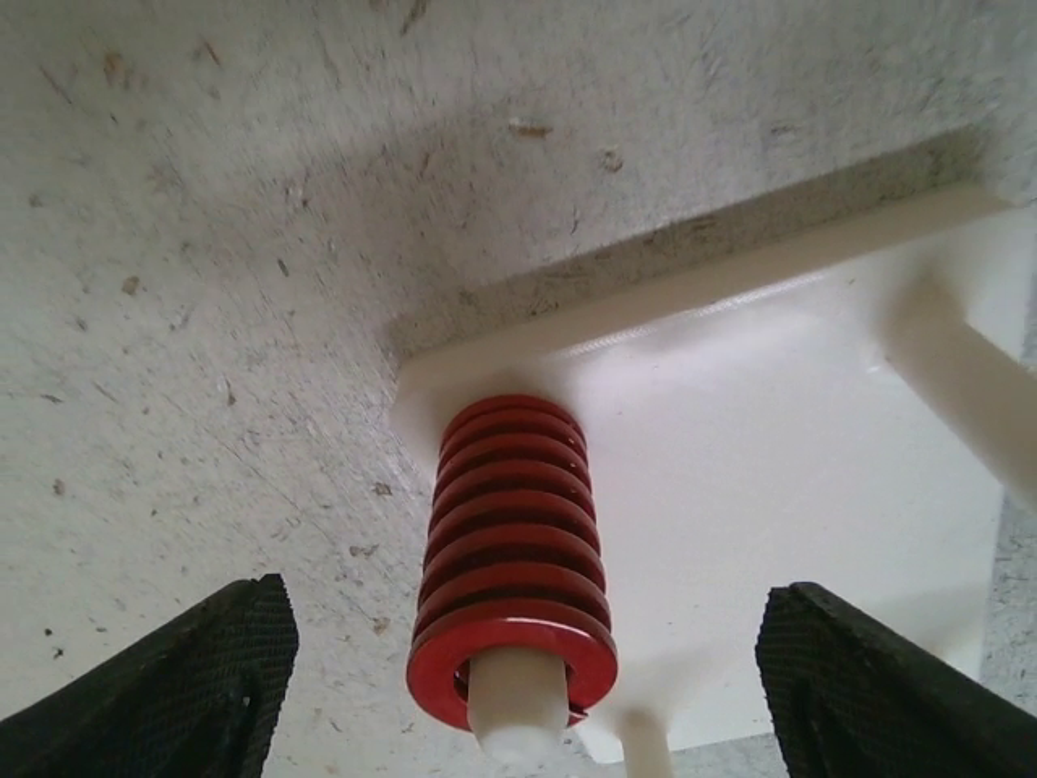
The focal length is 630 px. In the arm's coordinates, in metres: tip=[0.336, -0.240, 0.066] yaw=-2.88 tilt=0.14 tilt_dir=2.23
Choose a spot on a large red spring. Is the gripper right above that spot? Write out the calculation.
Large red spring: pixel (512, 558)
Where the gripper would land: (533, 619)
Error right in the picture ≈ -0.002 m
Error up in the picture ≈ 0.014 m
Picture right, in the arm's axes = (cos(yaw), sin(yaw)) = (cos(-2.88), sin(-2.88)) = (-0.966, -0.259)
Picture up, in the arm's axes = (-sin(yaw), cos(yaw)) = (0.259, -0.966)
Move = error right × picture right + error up × picture up = -0.002 × (-0.966, -0.259) + 0.014 × (0.259, -0.966) = (0.006, -0.013) m
Goal = tip + move = (0.336, -0.240) + (0.006, -0.013) = (0.342, -0.253) m
Distance to move = √(0.006² + (-0.013)²) = 0.014 m
Lined up (within 0.02 m)? 0.014 < 0.02, so yes
